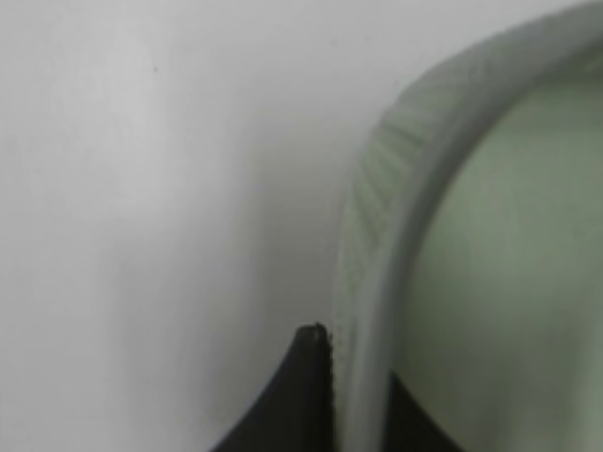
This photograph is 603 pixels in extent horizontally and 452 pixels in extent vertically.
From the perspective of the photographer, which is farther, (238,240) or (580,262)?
(238,240)

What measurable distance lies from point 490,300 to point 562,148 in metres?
0.052

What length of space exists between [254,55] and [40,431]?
0.527ft

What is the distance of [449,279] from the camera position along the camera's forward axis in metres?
0.179

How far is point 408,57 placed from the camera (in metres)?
0.214

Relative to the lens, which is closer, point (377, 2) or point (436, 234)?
point (436, 234)

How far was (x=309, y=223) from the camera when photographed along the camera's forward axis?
22.0 cm

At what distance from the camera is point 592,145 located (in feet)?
0.569

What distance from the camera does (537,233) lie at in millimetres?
177

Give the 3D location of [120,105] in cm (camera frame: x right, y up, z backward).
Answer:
(-6.3, 4.2, -20.0)

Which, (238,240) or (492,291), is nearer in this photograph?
(492,291)

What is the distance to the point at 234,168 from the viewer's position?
211 mm

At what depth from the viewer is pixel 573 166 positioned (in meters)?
0.174

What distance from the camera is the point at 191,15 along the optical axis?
0.198 meters

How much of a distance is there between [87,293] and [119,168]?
0.047 metres

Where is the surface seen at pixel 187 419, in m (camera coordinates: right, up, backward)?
(-0.045, -0.076, -0.228)

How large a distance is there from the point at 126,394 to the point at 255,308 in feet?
0.192
